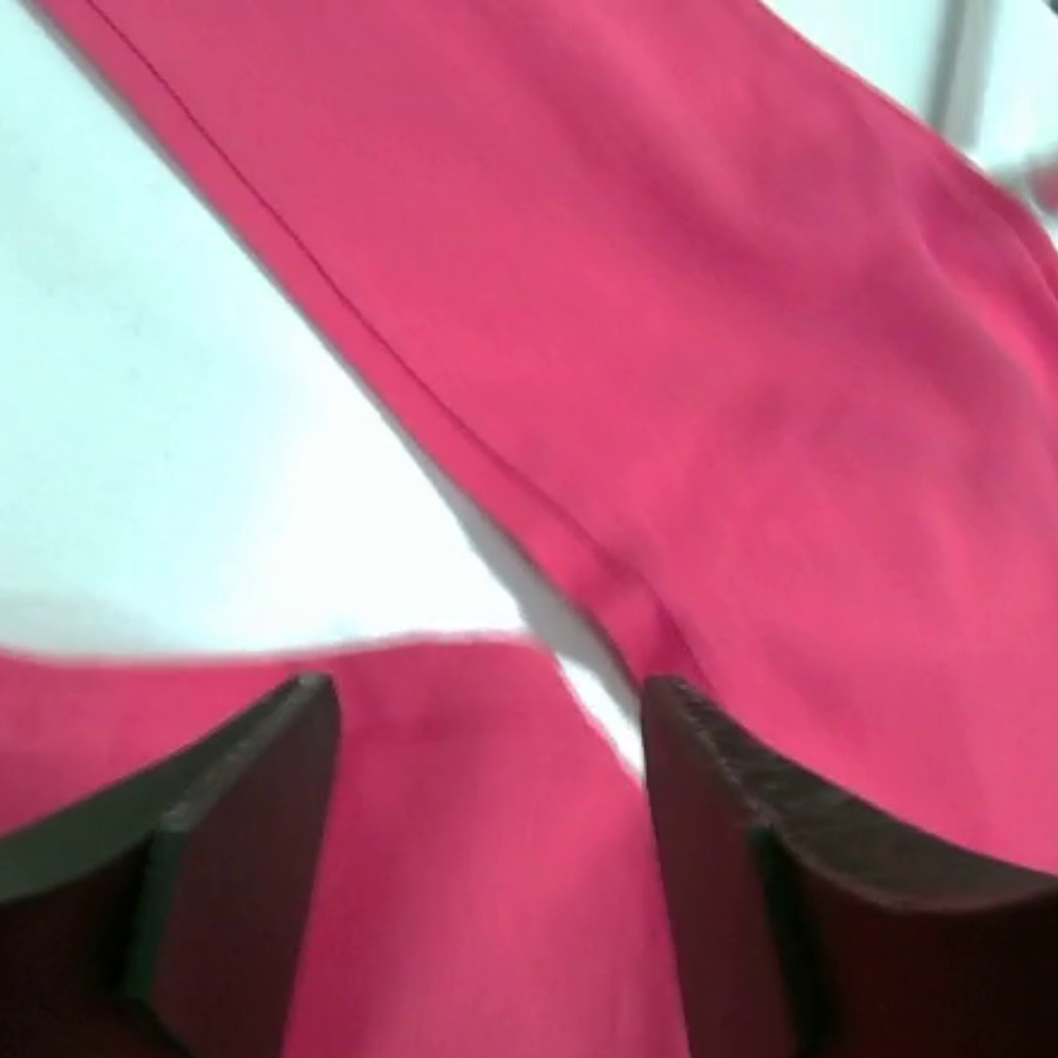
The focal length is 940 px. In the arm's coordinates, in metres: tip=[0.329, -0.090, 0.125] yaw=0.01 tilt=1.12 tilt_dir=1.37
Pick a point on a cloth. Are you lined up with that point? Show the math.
Cloth: pixel (467, 958)
Spot straight below the gripper: (356, 716)
Gap right in the picture ≈ 0.023 m
Gap up in the picture ≈ -0.055 m
Picture right, in the arm's axes = (cos(yaw), sin(yaw)) = (cos(0.01), sin(0.01)) = (1.000, 0.010)
Picture up, in the arm's axes = (-sin(yaw), cos(yaw)) = (-0.010, 1.000)
Move = gap right * picture right + gap up * picture up = 0.023 * (1.000, 0.010) + (-0.055) * (-0.010, 1.000) = (0.024, -0.055) m
Goal = tip + move = (0.329, -0.090) + (0.024, -0.055) = (0.353, -0.145) m
Distance to move = sqrt(0.024^2 + (-0.055)^2) = 0.060 m
Lined up (within 0.02 m)? 0.060 >= 0.02, so no
